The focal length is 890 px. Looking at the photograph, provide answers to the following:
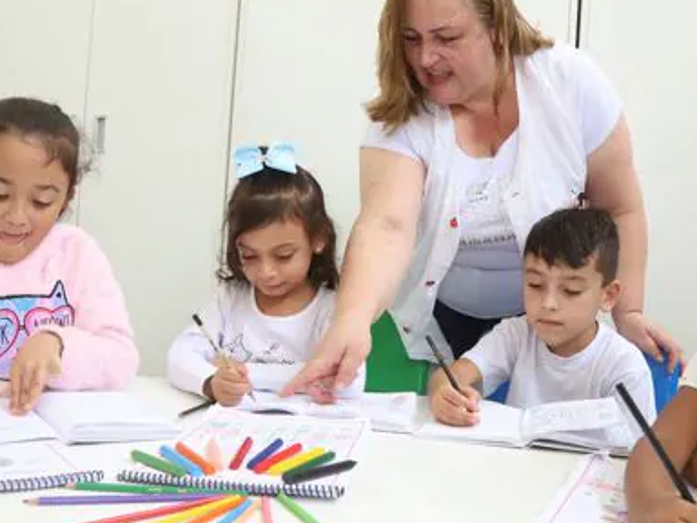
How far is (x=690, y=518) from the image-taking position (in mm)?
730

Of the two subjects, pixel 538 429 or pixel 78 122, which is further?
pixel 78 122

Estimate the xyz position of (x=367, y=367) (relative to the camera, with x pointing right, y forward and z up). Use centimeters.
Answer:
(4, 174, -21)

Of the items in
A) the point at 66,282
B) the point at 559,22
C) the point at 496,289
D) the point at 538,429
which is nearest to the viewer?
the point at 538,429

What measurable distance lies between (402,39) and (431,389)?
611 mm

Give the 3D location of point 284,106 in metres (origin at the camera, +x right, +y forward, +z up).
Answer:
(-0.21, 2.98, 0.52)

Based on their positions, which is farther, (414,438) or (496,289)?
(496,289)

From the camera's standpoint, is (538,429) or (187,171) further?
(187,171)

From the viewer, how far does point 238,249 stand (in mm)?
1766

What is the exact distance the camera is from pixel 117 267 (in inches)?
124

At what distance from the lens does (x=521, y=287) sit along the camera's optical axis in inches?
66.9

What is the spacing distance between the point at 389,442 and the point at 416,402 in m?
0.22

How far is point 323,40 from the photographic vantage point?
9.64 feet

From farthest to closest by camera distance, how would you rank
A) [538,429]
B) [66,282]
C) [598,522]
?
[66,282] → [538,429] → [598,522]

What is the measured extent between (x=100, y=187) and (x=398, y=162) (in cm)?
184

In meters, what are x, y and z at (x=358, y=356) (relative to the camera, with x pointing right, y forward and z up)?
(0.01, 1.29, -0.14)

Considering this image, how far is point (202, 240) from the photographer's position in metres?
3.09

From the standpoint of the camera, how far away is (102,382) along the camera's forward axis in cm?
129

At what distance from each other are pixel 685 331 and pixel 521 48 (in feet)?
4.75

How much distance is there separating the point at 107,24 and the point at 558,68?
205cm

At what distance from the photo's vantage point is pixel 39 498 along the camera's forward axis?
0.83 metres

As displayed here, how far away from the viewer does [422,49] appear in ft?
4.99

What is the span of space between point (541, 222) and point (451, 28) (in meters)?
0.37
